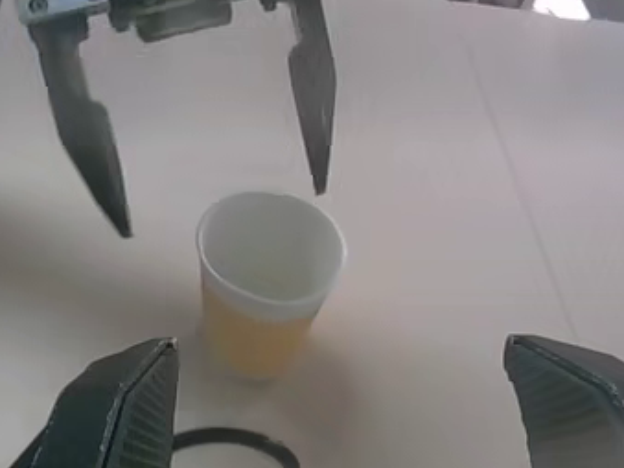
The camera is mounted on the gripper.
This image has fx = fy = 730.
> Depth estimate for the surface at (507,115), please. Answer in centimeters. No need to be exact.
61 centimeters
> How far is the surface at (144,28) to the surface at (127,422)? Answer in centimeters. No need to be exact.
20 centimeters
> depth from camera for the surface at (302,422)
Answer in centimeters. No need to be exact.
37 centimeters
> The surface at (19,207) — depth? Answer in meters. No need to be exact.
0.43 meters
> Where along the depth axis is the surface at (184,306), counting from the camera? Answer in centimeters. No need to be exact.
41 centimeters
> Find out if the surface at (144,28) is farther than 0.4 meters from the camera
no
